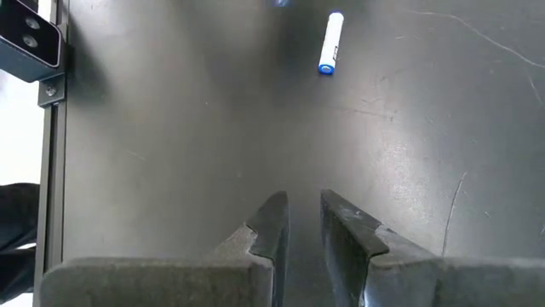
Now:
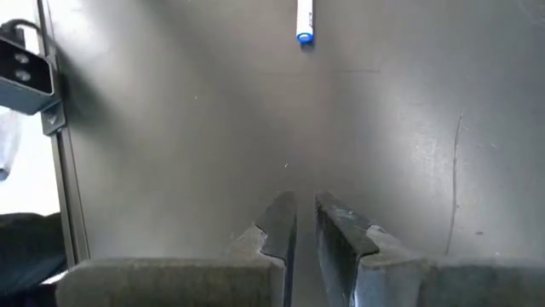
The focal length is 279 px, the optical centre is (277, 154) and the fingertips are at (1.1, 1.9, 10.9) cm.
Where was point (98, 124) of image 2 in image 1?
[97, 105]
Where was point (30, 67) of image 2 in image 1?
[39, 34]
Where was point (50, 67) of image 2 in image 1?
[60, 37]
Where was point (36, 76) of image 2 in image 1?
[43, 44]
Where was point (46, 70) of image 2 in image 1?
[55, 40]
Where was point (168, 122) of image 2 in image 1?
[170, 119]
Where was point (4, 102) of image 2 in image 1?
[3, 66]
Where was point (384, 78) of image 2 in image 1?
[394, 125]
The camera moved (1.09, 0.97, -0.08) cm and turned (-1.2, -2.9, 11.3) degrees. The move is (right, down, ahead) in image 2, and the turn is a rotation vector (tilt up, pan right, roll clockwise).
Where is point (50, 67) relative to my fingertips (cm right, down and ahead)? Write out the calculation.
Match in image 1: (60, 37)
Lens distortion: small
Without the rotation = (60, 37) rotated by (1.2, 2.9, -11.3) degrees = (62, 77)
Parallax in x = 62 − 50 = 12 px
Pixels from centre = 62 − 277 = -215 px
Depth = (focal length × move right − pixels from centre × move ahead) ÷ parallax = (279 × 1.09 − (-215) × (-0.08)) ÷ 12 = (304.11 − 17.2) ÷ 12 = 286.91 ÷ 12 = 23.9 cm
Right of the camera ≈ -19.7 cm
Down from the camera ≈ -7.6 cm
From the fingertips = (right, down, depth) − fingertips = (-19.7, -7.6, 23.9) − (1.1, 1.9, 10.9) = (-20.8, -9.5, 13.0) cm
Between the fingers? no
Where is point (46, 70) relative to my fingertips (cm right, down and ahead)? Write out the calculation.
Match in image 1: (55, 40)
Lens distortion: small
Without the rotation = (55, 40) rotated by (1.2, 2.9, -11.3) degrees = (58, 81)
Parallax in x = 58 − 46 = 12 px
Pixels from centre = 58 − 277 = -219 px
Depth = (focal length × move right − pixels from centre × move ahead) ÷ parallax = (279 × 1.09 − (-219) × (-0.08)) ÷ 12 = (304.11 − 17.52) ÷ 12 = 286.59 ÷ 12 = 23.9 cm
Right of the camera ≈ -20.1 cm
Down from the camera ≈ -7.3 cm
From the fingertips = (right, down, depth) − fingertips = (-20.1, -7.3, 23.9) − (1.1, 1.9, 10.9) = (-21.2, -9.2, 13.0) cm
Between the fingers? no
